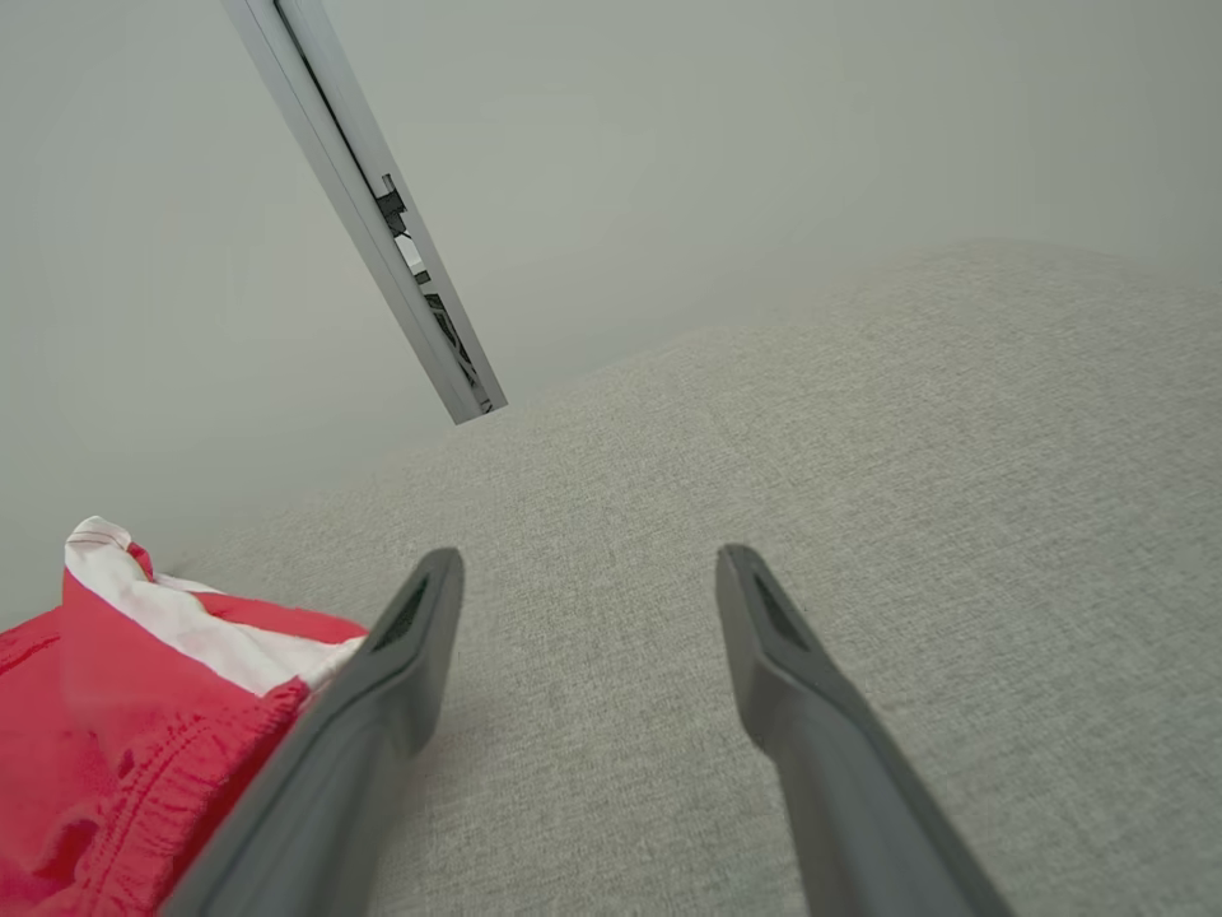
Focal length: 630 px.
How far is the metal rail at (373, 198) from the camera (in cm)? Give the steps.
Actual size ≈ 6.8 cm
Opposite edges: (339, 216), (405, 183)
Size in pixels = √((405 − 339)² + (216 − 183)²) = 74 px
Depth = focal length × actual size / size in pixels = 630 × 6.8 / 74 = 57.9 cm
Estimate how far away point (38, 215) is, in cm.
54.5
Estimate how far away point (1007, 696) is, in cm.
15.3
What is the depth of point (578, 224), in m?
0.610
